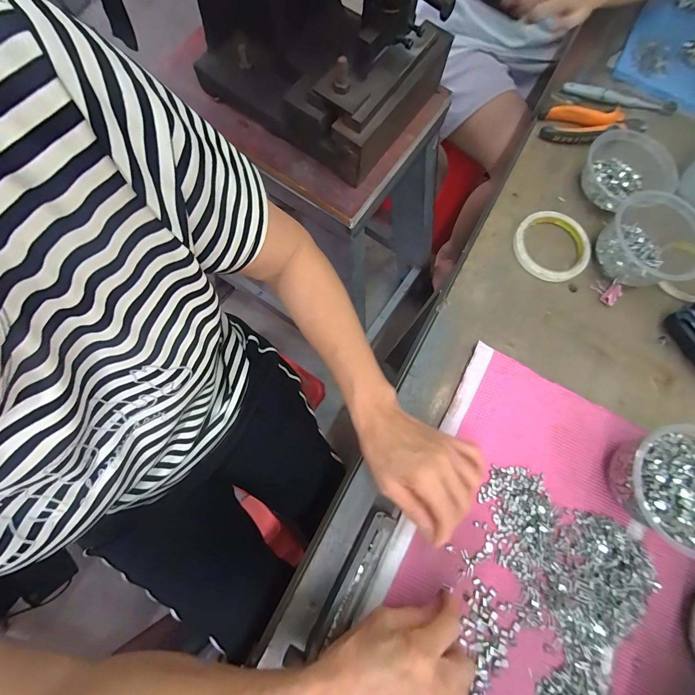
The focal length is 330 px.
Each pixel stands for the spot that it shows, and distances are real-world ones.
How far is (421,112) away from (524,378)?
1.441 ft

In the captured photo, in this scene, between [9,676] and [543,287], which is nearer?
[9,676]

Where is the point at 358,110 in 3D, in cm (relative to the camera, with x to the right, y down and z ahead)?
(1.4, -28.8, 40.5)

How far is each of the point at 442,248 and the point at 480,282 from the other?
65.1 cm

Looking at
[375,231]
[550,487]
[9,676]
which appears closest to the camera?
[9,676]

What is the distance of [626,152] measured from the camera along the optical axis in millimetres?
457

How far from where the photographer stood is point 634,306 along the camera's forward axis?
1.405 feet

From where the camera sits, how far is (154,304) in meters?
0.230

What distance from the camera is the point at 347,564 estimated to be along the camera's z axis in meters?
0.322

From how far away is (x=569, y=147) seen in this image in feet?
1.580

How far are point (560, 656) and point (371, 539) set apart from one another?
0.696 ft

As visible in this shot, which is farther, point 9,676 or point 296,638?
point 296,638

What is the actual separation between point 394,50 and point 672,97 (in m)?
0.443

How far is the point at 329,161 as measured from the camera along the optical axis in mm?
477

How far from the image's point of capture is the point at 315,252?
1.213 feet

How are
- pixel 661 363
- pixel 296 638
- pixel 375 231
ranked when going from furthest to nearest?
pixel 375 231 > pixel 661 363 > pixel 296 638

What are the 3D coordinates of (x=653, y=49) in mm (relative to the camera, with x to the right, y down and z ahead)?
(469, -456, 511)

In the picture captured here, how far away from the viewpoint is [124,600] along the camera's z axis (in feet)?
2.731

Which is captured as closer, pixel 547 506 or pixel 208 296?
pixel 208 296

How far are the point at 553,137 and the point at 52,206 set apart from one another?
585 millimetres

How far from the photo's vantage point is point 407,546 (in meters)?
0.337

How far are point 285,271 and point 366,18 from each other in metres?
0.321

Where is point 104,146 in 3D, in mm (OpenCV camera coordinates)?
(-121, -100, 166)
